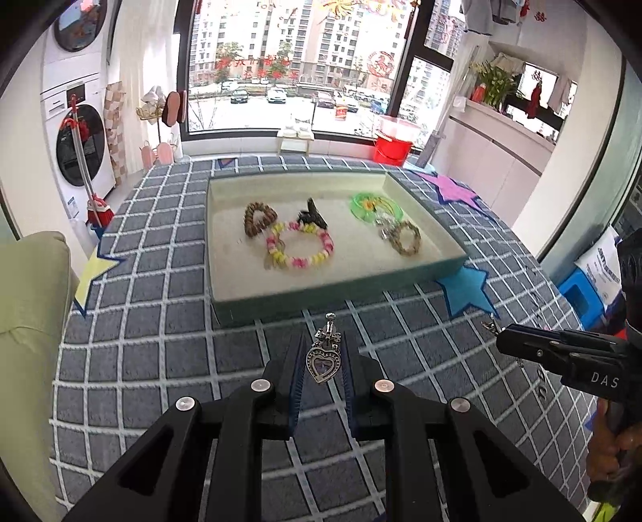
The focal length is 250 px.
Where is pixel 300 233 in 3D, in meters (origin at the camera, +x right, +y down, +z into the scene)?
(-0.027, -0.047, 0.282)

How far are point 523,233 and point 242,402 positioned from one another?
1639 millimetres

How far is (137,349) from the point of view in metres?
0.157

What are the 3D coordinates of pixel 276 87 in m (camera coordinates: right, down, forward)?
(-0.371, -1.462, 1.503)

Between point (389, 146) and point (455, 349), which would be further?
point (389, 146)

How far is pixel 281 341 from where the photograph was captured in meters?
0.193

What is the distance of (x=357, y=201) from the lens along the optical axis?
13.14 inches

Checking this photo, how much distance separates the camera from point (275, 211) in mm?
285

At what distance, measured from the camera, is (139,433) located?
0.368 ft

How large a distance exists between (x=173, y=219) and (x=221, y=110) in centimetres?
186.9

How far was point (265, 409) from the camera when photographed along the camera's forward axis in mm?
72

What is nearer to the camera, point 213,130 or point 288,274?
point 288,274

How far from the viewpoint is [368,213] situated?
0.312 meters

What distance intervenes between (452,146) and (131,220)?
225.2cm

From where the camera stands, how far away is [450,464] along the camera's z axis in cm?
4.9

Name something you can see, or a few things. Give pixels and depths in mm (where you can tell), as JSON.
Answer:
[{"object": "pale green tray", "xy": [321, 299], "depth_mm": 211}, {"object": "silver heart pendant clip", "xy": [322, 363], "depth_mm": 125}, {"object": "red bucket", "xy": [393, 146], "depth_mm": 1705}, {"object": "green bangle", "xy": [375, 206]}, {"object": "brown bead bracelet", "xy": [257, 219]}, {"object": "pale green cushion", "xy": [28, 289]}]

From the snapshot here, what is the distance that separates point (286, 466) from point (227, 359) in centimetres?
9.2

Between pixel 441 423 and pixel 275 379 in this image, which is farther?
pixel 275 379
